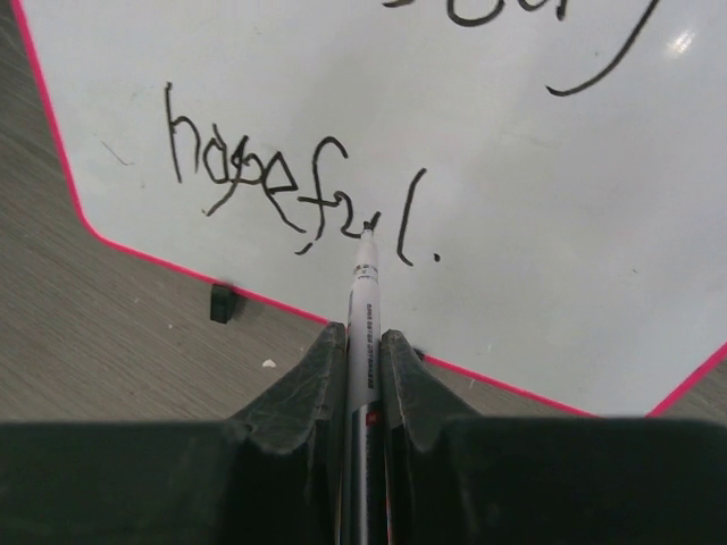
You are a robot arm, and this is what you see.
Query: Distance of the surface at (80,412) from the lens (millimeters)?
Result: 380 mm
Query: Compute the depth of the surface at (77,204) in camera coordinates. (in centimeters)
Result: 35.2 cm
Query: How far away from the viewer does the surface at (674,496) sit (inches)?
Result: 1.2 in
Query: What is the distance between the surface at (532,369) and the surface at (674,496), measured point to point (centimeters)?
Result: 30.1 cm
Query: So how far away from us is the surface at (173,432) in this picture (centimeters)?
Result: 3.4 cm
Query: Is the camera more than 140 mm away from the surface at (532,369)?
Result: yes
